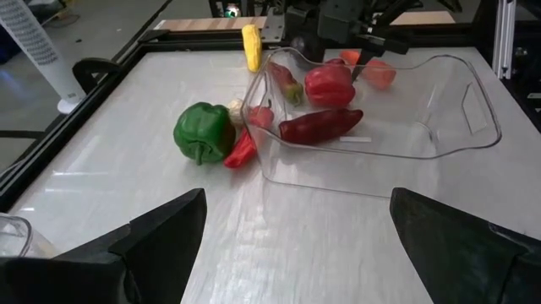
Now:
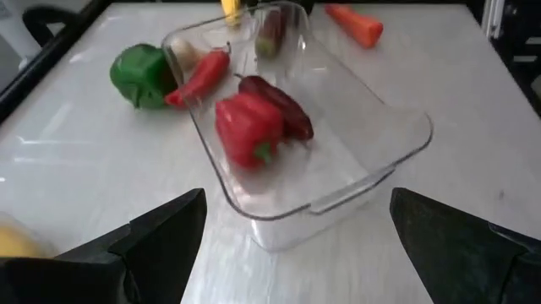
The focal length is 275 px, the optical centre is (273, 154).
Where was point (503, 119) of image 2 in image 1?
[521, 157]
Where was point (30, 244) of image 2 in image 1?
hidden
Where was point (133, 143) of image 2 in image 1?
[165, 180]
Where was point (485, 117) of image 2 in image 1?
[503, 155]
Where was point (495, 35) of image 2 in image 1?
[507, 76]
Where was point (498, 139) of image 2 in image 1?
[518, 177]
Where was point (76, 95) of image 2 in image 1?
[115, 135]
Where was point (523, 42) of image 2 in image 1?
[537, 79]
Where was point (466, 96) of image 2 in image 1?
[481, 134]
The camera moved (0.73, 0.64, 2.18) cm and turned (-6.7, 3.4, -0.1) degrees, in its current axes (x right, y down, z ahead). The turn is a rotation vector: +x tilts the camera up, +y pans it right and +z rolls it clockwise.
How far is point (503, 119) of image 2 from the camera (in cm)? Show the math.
Match in image 1: (521, 157)
Lens distortion: small
Without the rotation = (521, 157) rotated by (6.7, -3.4, 0.1) degrees = (494, 126)
Shift in x = 494 - 503 = -9 px, too small to triangulate
Depth: about 34.7 cm
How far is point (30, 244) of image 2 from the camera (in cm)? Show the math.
Match in image 1: hidden, so can't triangulate
Depth: about 24.4 cm
